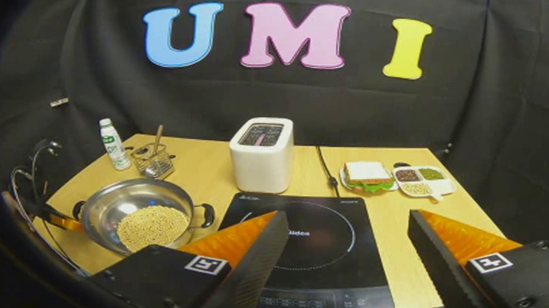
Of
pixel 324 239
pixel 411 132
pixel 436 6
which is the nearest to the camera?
pixel 324 239

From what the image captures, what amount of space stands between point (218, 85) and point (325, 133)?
503 mm

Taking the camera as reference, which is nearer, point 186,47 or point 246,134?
point 246,134

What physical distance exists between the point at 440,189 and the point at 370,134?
1.619ft

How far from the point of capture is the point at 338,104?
2.814ft

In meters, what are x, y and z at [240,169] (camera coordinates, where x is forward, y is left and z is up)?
(0.523, 0.080, -0.040)

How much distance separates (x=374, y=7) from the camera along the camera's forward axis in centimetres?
62.5

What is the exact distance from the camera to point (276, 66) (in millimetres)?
819

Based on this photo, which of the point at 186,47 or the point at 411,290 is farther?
the point at 186,47

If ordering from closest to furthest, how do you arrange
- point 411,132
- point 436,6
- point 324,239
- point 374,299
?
point 374,299 < point 324,239 < point 436,6 < point 411,132

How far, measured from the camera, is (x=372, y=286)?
0.849 ft

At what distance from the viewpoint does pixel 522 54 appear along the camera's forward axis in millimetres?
379

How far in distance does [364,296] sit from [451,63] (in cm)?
98.8

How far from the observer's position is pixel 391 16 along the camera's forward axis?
630mm

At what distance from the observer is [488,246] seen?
6.2 cm

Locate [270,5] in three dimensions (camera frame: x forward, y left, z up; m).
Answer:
(0.692, 0.067, 0.613)

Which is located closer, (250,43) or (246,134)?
(246,134)

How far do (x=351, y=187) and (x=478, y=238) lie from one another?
0.47 meters

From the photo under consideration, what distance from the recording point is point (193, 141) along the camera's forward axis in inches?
36.11

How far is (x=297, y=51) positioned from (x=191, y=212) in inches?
27.64

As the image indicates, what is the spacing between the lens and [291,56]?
793 mm

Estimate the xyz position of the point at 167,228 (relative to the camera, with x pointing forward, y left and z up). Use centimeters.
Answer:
(41.3, 24.3, -17.5)

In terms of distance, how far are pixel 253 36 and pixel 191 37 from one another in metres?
0.27
